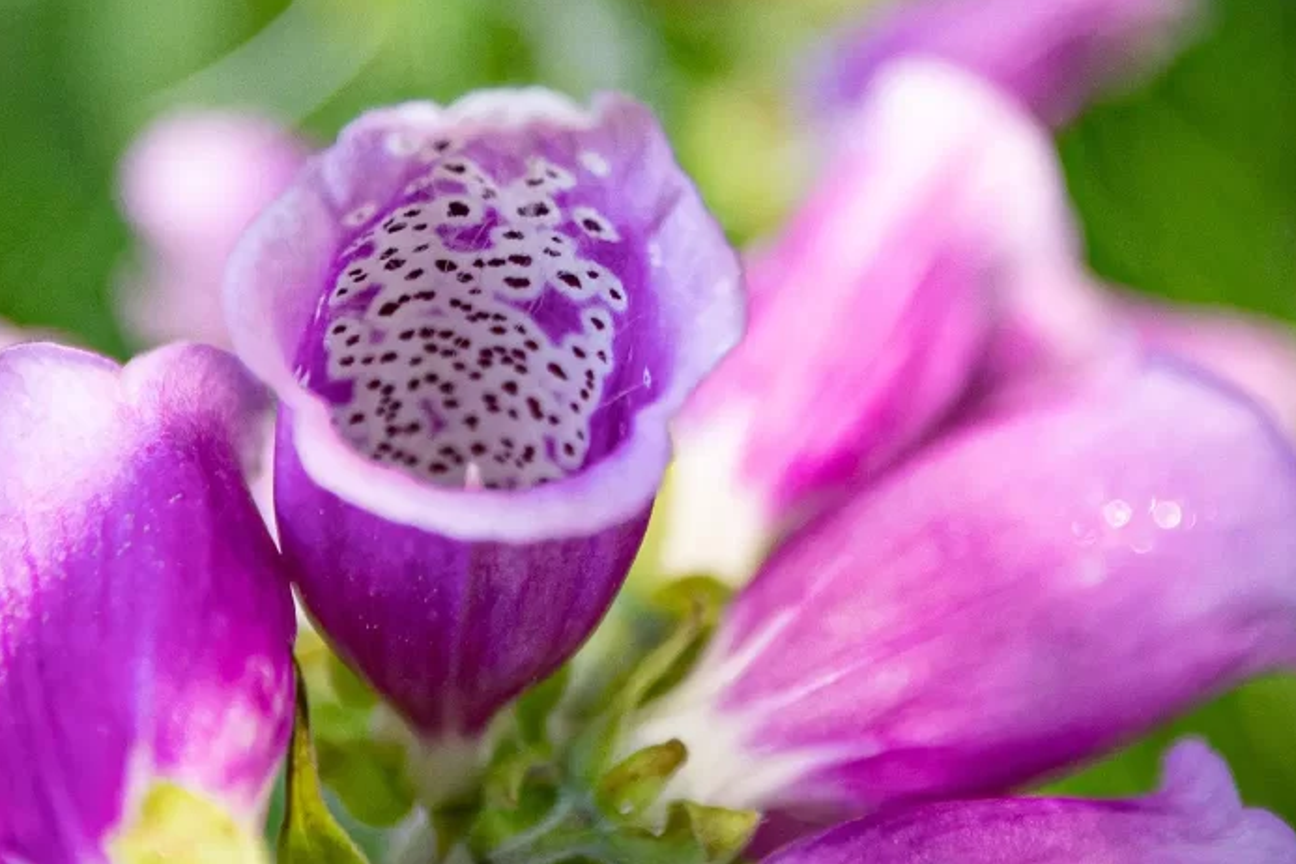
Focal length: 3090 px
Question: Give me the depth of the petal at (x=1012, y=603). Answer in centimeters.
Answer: about 18.8 cm

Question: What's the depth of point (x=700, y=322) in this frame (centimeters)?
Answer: about 16.3 cm

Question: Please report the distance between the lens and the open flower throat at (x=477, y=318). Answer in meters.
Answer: about 0.181 m

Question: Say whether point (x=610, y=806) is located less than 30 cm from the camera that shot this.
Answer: yep

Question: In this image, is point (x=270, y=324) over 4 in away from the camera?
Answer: yep

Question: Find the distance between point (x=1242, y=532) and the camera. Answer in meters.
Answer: about 0.187 m

